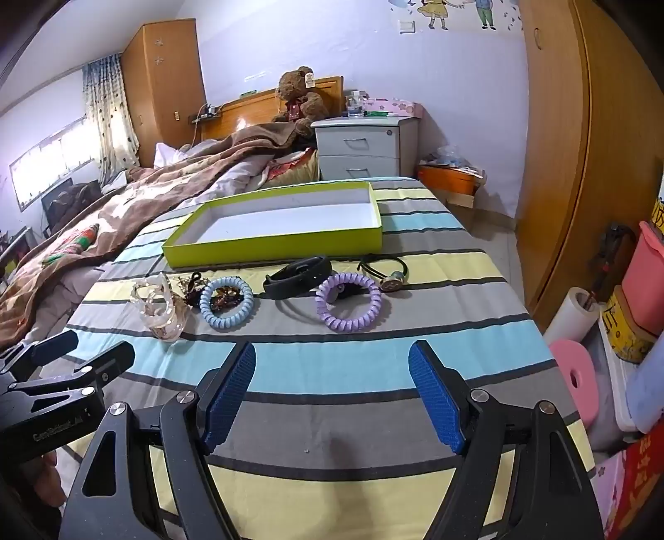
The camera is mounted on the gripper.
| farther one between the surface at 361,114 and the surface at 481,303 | The surface at 361,114. |
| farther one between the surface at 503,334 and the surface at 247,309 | The surface at 247,309. |
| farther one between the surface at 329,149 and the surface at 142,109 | The surface at 142,109. |
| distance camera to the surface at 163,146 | 158.0 centimetres. |
